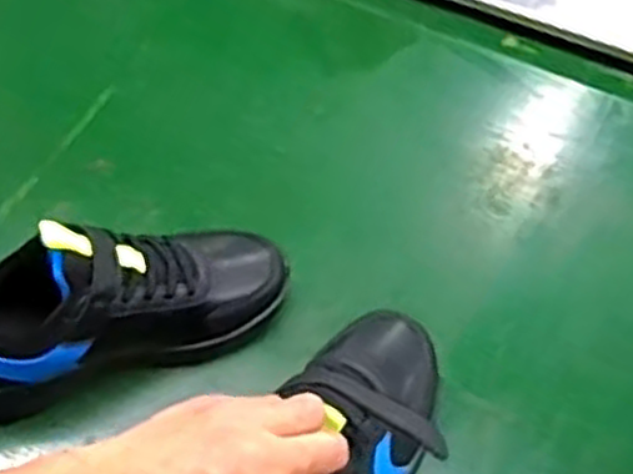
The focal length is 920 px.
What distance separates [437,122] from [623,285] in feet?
0.627

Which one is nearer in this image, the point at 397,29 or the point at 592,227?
the point at 592,227

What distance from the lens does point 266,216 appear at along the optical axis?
711 millimetres

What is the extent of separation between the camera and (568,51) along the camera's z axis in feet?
2.767

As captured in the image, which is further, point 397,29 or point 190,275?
point 397,29

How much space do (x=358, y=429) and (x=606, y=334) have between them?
0.240 m

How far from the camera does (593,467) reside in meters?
0.614

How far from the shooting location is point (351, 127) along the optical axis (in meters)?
0.771

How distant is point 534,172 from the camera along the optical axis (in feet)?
2.505

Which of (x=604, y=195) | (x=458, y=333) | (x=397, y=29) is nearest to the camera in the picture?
(x=458, y=333)

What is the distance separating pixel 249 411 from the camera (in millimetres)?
438

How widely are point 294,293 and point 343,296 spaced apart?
3.6cm

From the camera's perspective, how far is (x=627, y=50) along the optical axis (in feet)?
2.741

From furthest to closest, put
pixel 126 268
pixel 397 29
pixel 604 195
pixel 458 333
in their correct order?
1. pixel 397 29
2. pixel 604 195
3. pixel 458 333
4. pixel 126 268

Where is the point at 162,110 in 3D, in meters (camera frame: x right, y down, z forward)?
(-0.125, -0.101, 0.744)

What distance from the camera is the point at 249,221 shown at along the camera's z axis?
706 mm

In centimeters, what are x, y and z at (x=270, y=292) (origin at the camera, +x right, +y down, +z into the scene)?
(-3.2, 3.8, 62.0)

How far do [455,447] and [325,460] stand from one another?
0.639 feet

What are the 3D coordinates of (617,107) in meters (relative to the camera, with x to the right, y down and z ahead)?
(0.233, -0.099, 0.800)

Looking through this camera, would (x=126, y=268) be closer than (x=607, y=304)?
Yes

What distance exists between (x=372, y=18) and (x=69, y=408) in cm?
44.3

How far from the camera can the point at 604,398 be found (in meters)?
0.654

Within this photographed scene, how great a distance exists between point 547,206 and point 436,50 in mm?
177
